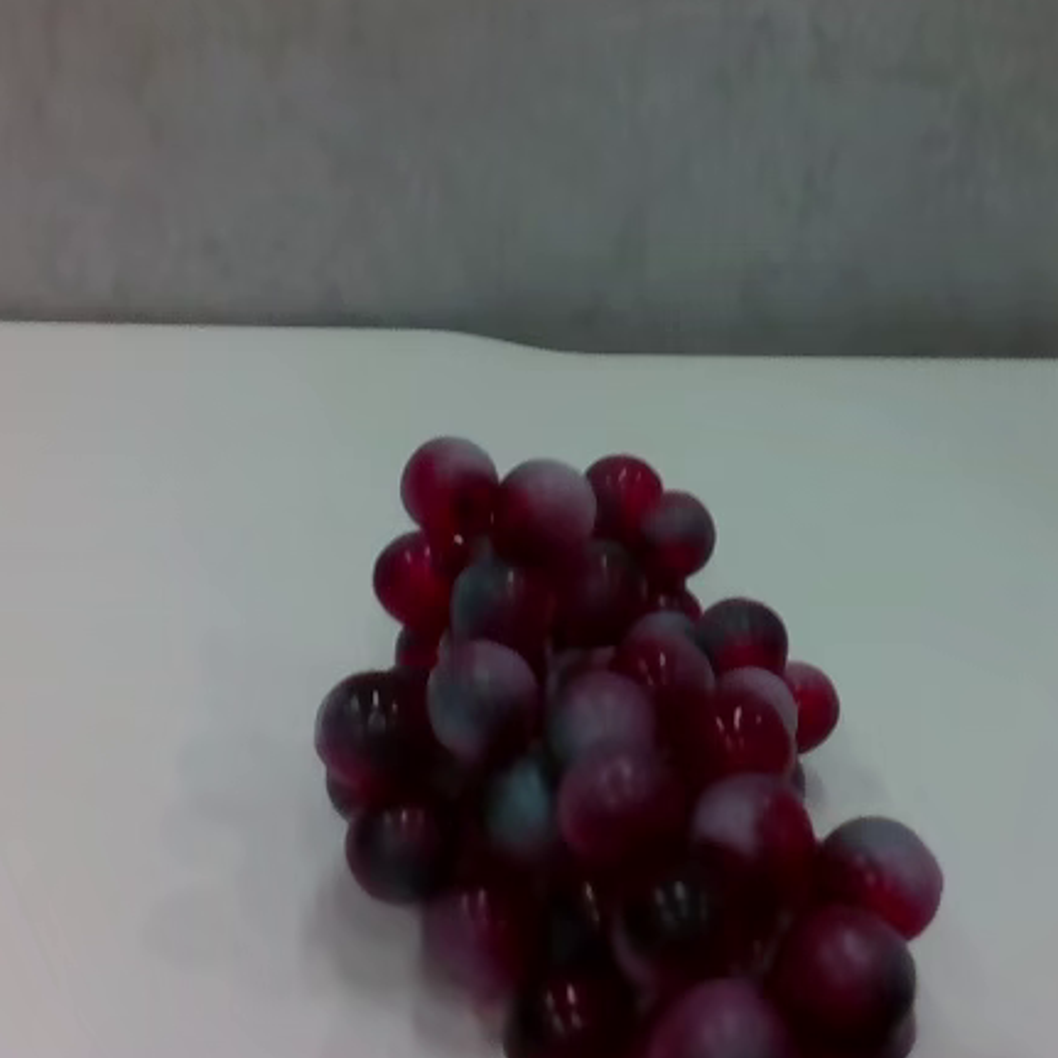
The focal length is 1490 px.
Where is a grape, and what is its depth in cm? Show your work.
Pixel: (484, 695)
Opposite edges: (483, 641), (483, 764)
Apparent size = 764 - 641 = 123 px
True size ~ 2.0 cm
Distance = focal length * true size / apparent size = 1490 * 2.0 / 123 = 24.2 cm
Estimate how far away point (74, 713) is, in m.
0.31
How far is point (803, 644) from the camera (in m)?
0.36
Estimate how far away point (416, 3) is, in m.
0.49
